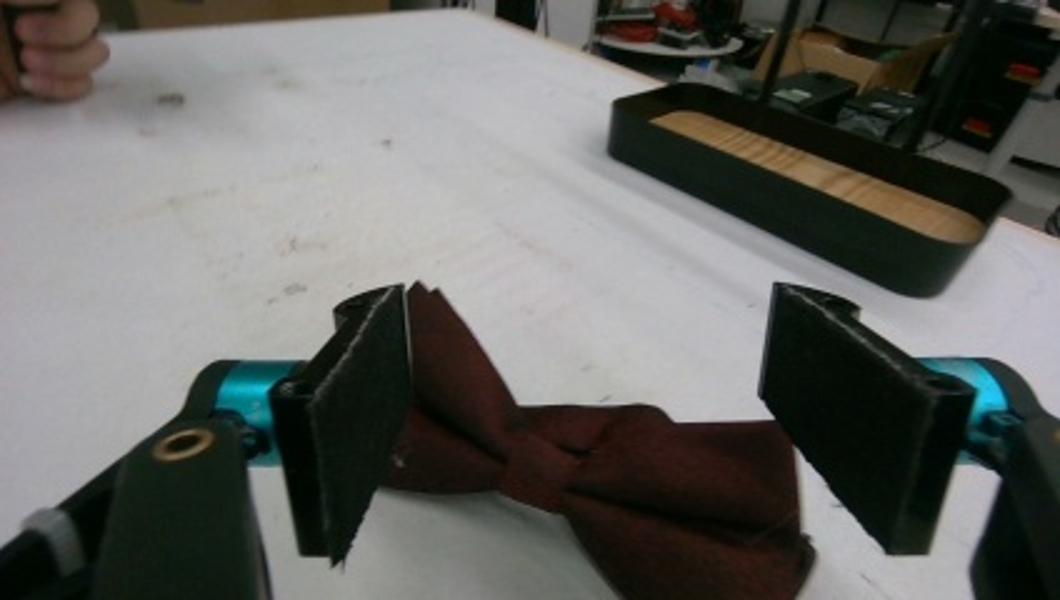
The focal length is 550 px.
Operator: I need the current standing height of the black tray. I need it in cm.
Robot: About 2.7 centimeters
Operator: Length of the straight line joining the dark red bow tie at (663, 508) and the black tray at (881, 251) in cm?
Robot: About 18.6 centimeters
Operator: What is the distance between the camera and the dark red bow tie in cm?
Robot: About 12.5 centimeters
